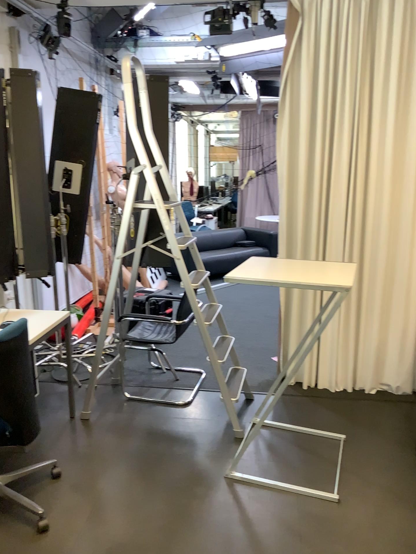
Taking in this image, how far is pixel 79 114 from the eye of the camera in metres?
3.50

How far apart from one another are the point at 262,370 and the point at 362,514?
5.70ft

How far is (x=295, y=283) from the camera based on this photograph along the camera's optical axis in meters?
2.19

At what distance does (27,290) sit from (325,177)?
216 cm

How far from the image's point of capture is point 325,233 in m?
3.25

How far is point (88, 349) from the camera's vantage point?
3930 mm

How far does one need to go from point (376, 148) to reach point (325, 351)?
145 centimetres

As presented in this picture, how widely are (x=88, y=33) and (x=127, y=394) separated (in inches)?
119

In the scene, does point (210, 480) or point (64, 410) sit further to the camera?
point (64, 410)

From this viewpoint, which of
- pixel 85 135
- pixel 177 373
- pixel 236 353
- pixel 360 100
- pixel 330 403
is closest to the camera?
pixel 360 100

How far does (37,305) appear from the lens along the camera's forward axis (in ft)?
10.5

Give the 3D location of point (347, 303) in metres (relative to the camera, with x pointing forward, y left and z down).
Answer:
(3.31, -0.99, 0.19)

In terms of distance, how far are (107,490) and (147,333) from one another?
1.42 meters

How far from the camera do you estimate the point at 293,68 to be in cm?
300

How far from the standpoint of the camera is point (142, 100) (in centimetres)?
289

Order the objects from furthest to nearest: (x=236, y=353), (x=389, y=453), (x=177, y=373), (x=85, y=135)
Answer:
(x=236, y=353) → (x=177, y=373) → (x=85, y=135) → (x=389, y=453)

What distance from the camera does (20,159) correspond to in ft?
9.86

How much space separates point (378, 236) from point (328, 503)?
1.75m

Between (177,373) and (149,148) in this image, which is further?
(177,373)

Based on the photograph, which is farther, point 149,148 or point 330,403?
point 330,403

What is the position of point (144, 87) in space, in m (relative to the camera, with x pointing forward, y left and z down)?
(2.94, 0.40, -1.21)

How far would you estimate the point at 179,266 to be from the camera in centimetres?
282

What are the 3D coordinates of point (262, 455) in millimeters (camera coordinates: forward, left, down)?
(2649, -310, 1017)
